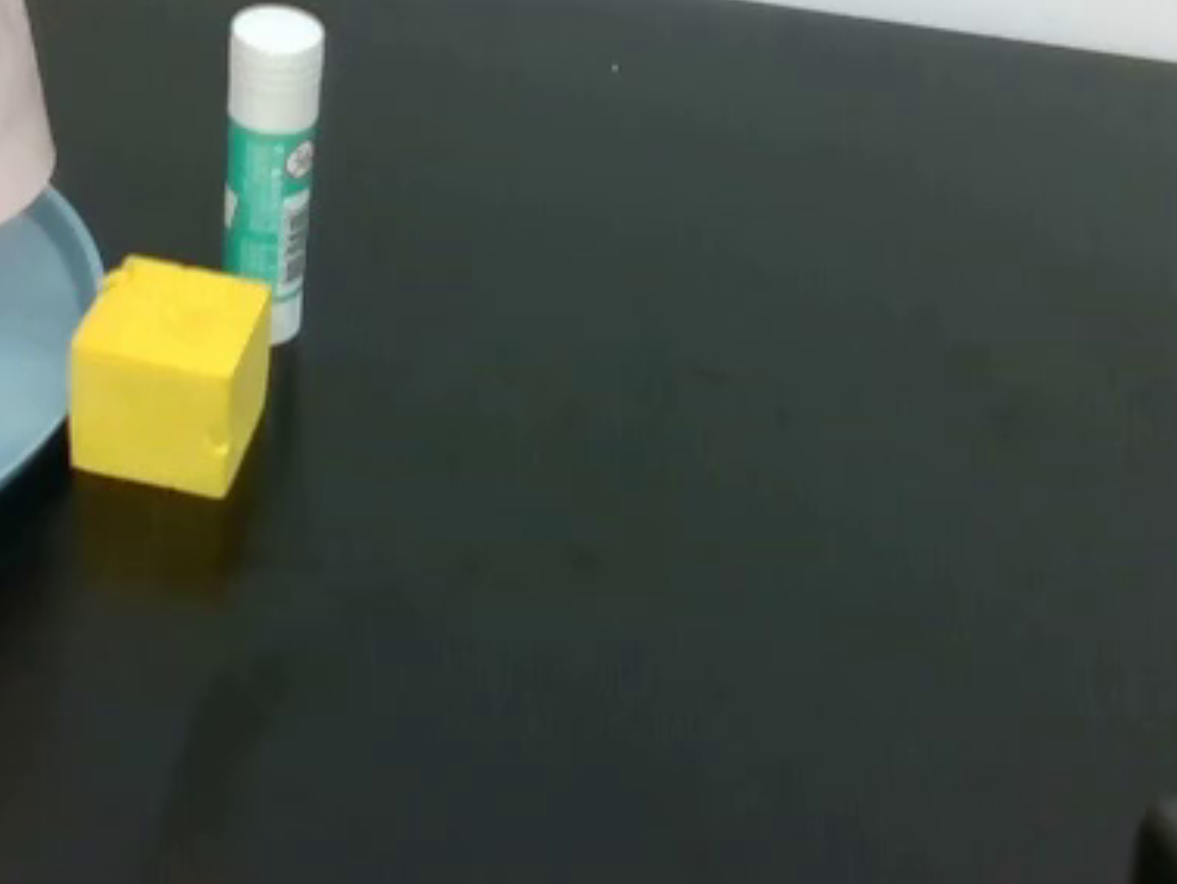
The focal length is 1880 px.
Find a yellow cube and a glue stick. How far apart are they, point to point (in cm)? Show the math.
Yellow cube: pixel (170, 357), depth ≈ 36.6 cm
Glue stick: pixel (276, 39), depth ≈ 38.3 cm
Offset in the image plane ≈ 6.8 cm
Depth offset = 38.3 − 36.6 = 1.7 cm
Straight-line distance = √(offset in the image plane² + depth offset²) = √(6.8² + 1.7²) = 7.0 cm
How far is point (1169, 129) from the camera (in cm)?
55.0
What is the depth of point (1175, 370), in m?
0.46
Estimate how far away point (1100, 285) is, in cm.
48.5
